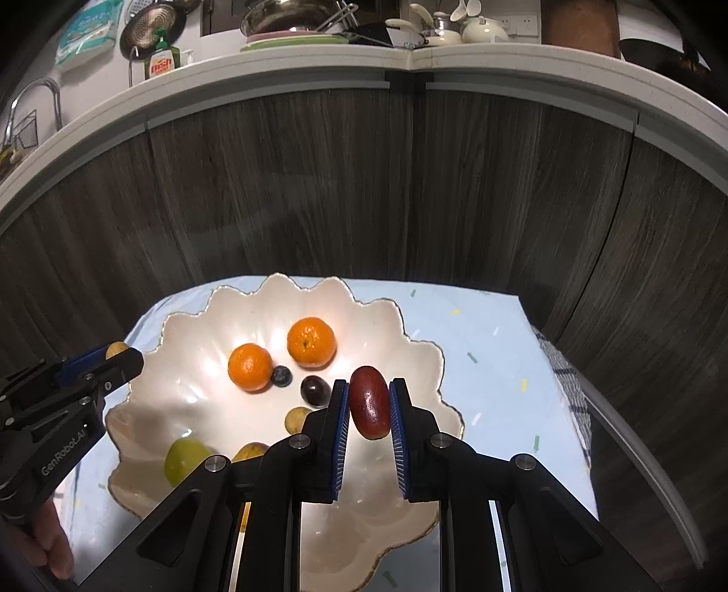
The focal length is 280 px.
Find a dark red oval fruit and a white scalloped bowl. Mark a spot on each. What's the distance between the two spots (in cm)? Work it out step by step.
Dark red oval fruit: at (370, 402), depth: about 10.8 cm
White scalloped bowl: at (191, 396), depth: about 23.2 cm
Offset across the image: about 18.4 cm
Depth offset = 23.2 - 10.8 = 12.4 cm
Distance = sqrt(offset across the image^2 + depth offset^2) = sqrt(18.4^2 + 12.4^2) = 22.2 cm
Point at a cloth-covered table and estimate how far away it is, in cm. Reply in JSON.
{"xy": [482, 337], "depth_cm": 30.0}
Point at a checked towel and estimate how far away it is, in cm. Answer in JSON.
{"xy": [569, 387], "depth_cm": 24.4}
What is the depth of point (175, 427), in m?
0.203
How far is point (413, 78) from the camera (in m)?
0.366
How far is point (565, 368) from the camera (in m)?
0.263
